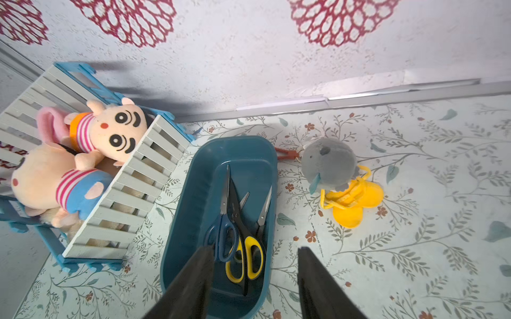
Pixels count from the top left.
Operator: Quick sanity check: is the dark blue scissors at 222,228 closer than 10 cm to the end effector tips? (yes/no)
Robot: No.
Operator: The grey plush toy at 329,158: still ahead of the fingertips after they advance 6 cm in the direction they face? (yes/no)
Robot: Yes.
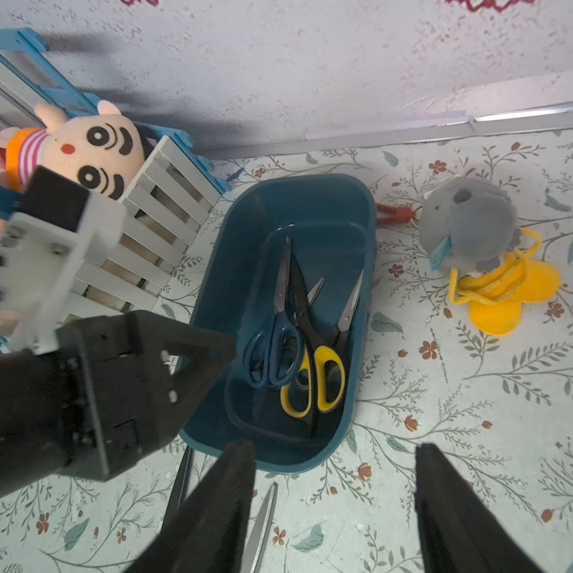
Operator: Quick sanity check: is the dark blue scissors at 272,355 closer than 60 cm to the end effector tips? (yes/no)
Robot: Yes.
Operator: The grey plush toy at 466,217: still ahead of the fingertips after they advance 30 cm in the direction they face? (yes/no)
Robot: No.
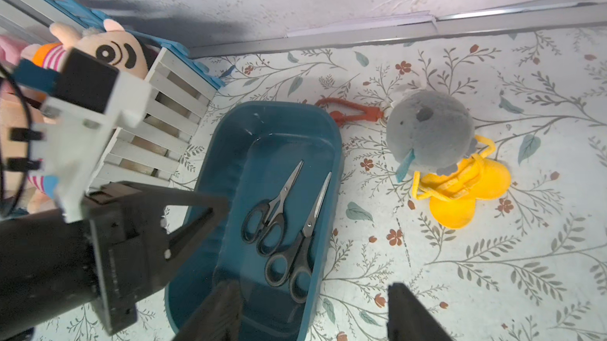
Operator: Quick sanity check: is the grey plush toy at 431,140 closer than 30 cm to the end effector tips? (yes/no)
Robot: Yes.
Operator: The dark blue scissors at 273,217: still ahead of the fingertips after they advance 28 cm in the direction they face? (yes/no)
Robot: No.
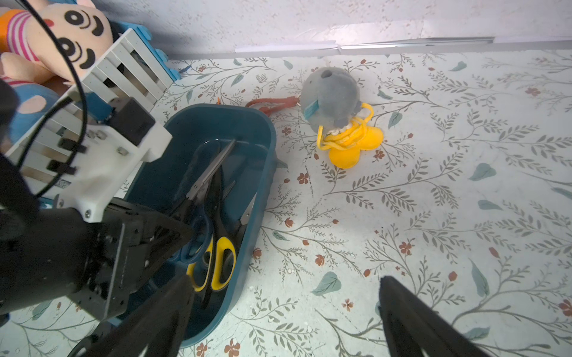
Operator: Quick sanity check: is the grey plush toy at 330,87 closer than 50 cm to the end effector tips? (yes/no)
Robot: Yes.
